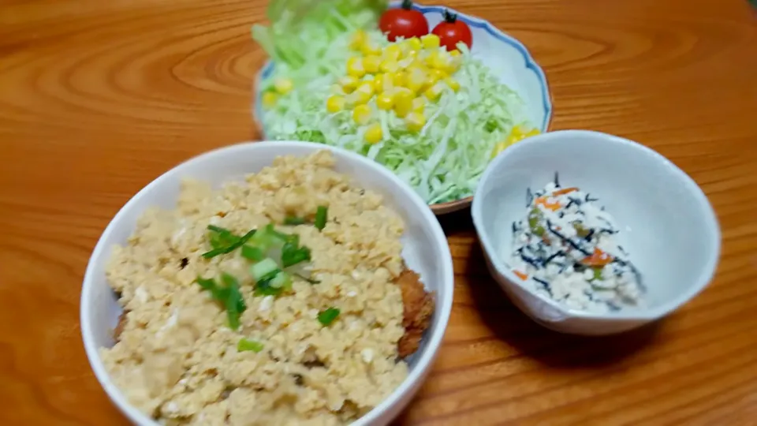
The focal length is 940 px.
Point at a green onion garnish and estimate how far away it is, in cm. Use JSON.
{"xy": [226, 297], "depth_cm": 37.4}
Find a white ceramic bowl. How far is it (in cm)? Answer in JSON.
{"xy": [628, 196], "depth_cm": 46.0}
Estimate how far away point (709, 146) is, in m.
0.499
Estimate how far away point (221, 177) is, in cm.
42.8
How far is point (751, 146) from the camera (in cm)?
49.9
